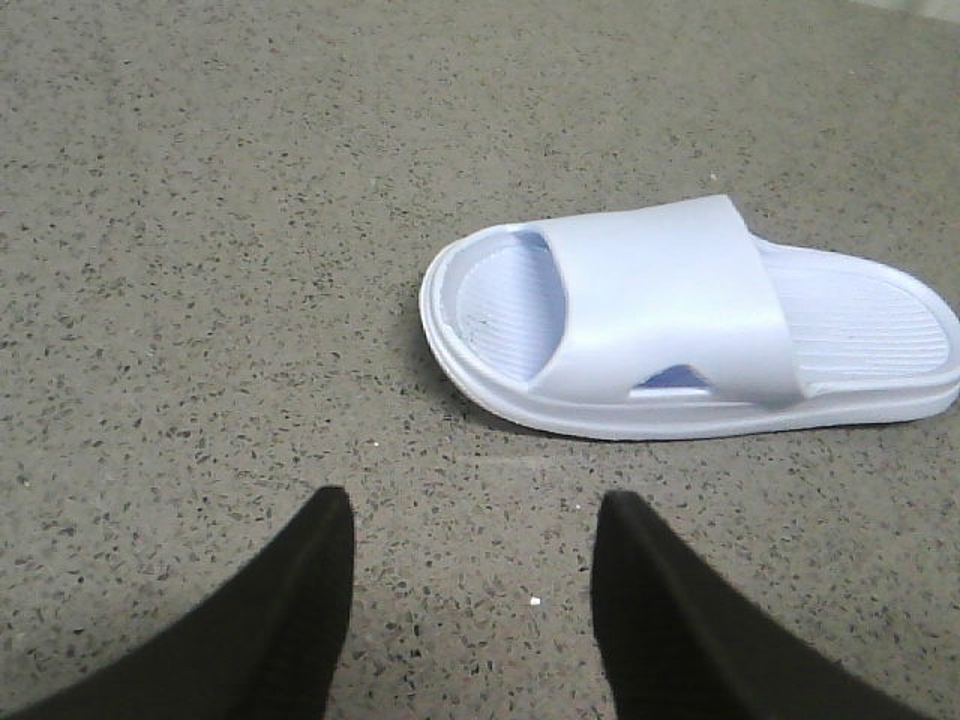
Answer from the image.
The fingertips would come level with the slipper seen at [651, 323] after a forward move of 14.3 cm.
The slipper seen at [651, 323] is positioned to the gripper's right.
